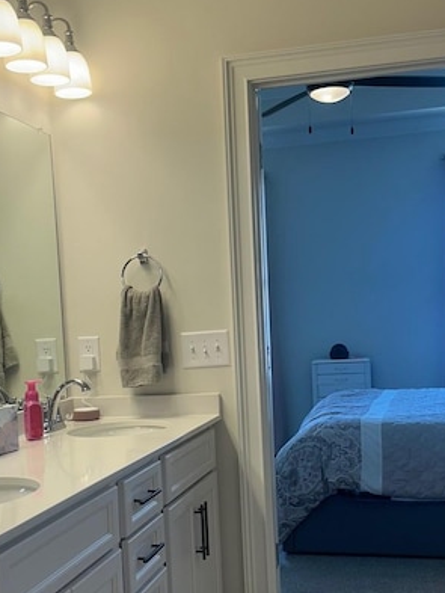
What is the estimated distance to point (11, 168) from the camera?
2.83 m

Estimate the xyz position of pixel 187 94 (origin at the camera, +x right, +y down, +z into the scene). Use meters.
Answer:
(-0.12, -0.69, 3.03)

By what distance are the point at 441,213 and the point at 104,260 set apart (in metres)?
3.93

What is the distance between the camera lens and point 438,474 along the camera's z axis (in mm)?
4022

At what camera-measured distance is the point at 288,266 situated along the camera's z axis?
6687 mm

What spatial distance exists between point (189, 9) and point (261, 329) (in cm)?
112

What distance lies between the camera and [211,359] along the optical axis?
117 inches

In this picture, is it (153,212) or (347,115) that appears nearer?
(153,212)

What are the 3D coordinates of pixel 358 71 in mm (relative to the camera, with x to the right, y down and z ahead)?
(445, -736, 2910)

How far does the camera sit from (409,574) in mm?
3850

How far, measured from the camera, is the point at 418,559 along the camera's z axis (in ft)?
13.3

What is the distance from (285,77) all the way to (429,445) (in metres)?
1.97

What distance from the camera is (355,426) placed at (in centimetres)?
422

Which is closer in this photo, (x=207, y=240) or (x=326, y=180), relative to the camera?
(x=207, y=240)

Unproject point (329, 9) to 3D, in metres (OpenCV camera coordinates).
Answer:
(0.35, -0.94, 2.93)

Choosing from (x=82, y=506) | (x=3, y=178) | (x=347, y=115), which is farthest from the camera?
(x=347, y=115)

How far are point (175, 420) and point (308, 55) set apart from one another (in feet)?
4.23

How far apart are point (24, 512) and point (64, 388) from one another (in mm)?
1393

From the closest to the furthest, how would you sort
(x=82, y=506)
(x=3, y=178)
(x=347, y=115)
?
(x=82, y=506) < (x=3, y=178) < (x=347, y=115)

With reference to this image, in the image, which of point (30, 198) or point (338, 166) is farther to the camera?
point (338, 166)

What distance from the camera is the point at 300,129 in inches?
253

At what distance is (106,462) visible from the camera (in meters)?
2.07

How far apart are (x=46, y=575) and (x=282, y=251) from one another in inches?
207
